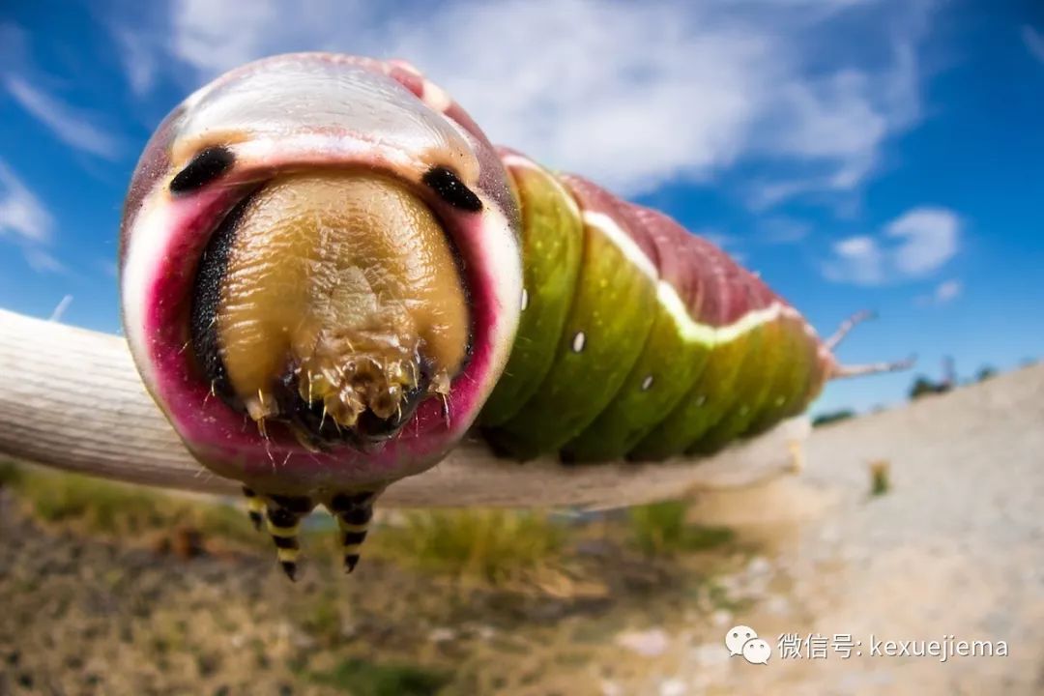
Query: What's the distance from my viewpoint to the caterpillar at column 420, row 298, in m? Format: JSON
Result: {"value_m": 0.034}
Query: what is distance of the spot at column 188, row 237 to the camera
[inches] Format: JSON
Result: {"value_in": 1.3}
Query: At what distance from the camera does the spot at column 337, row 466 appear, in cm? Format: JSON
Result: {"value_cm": 3.8}
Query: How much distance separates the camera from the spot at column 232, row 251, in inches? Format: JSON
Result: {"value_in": 1.3}
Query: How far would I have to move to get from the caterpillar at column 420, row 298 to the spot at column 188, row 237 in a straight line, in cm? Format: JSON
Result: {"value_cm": 1.0}
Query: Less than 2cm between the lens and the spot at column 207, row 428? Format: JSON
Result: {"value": false}
